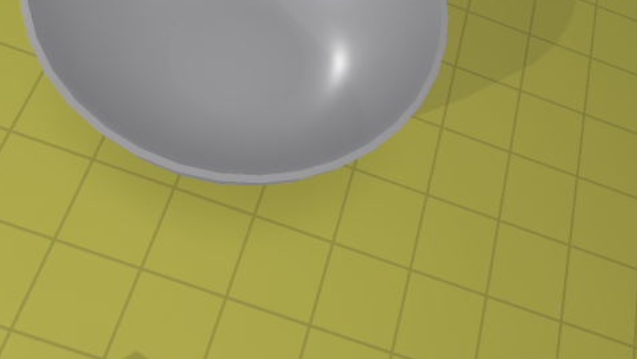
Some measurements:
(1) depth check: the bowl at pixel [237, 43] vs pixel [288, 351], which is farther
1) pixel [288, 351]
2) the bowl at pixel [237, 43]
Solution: 2
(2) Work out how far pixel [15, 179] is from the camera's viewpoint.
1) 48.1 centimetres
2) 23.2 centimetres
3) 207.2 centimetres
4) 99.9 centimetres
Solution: 2
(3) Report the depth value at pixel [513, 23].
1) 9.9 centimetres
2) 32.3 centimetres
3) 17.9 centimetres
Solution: 2
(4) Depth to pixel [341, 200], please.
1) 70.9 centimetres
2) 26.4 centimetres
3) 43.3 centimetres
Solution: 2
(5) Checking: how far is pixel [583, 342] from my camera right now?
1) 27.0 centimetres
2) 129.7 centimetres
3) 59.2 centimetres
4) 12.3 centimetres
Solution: 1
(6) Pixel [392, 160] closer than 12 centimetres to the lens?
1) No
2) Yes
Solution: 1
